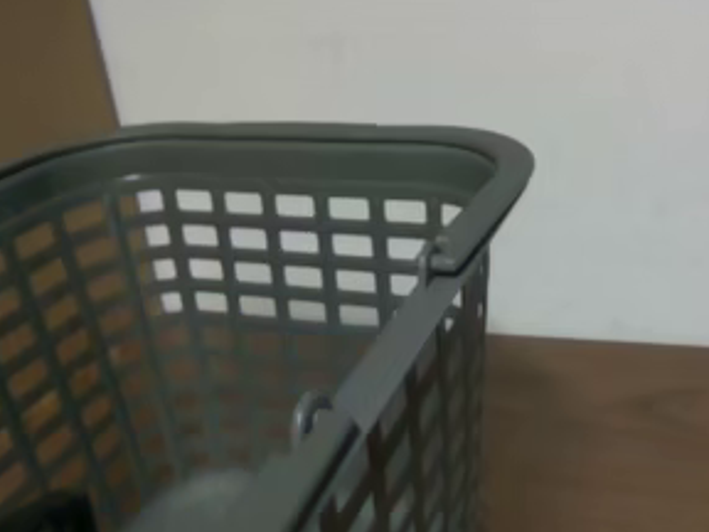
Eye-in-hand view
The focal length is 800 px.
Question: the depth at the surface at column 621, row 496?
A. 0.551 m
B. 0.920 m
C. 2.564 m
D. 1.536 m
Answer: A

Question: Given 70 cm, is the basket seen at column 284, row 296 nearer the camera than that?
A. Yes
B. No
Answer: A

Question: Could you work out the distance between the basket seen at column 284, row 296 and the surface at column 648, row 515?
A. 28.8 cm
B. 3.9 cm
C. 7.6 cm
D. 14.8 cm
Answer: A

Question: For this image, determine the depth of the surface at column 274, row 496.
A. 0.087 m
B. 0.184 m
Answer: B

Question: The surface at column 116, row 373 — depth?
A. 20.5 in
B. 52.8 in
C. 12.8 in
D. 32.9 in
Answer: A

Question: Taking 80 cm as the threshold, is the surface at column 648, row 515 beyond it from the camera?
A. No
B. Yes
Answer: A

